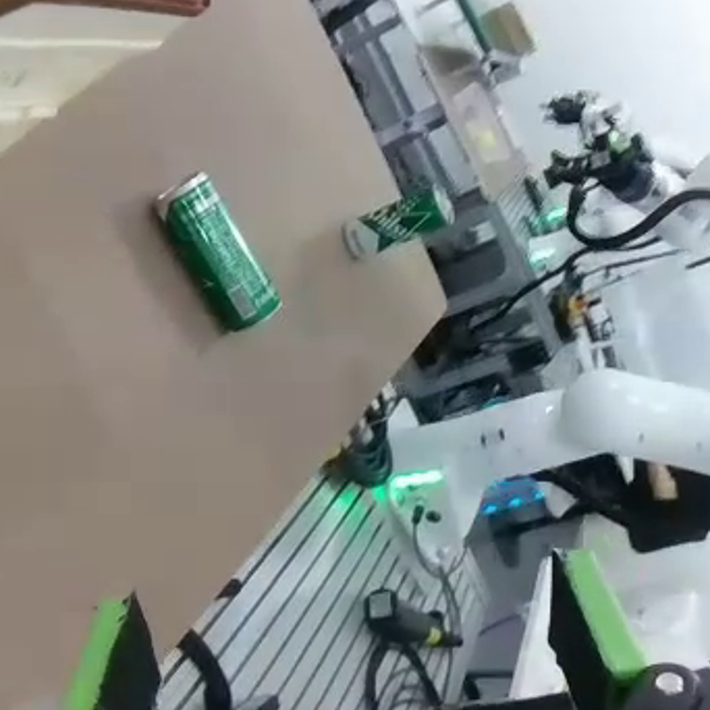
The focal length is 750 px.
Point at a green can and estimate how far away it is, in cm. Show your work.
Pixel: (239, 291)
Edges: (187, 271), (243, 238)
Size in the image = sqrt((243 - 187)^2 + (271 - 238)^2) = 65 px
True size ≈ 5.7 cm
Distance from the camera = focal length * true size / size in the image = 750 * 5.7 / 65 = 65.8 cm
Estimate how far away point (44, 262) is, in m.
0.543
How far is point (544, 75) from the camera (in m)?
3.600
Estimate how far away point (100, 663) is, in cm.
11.4
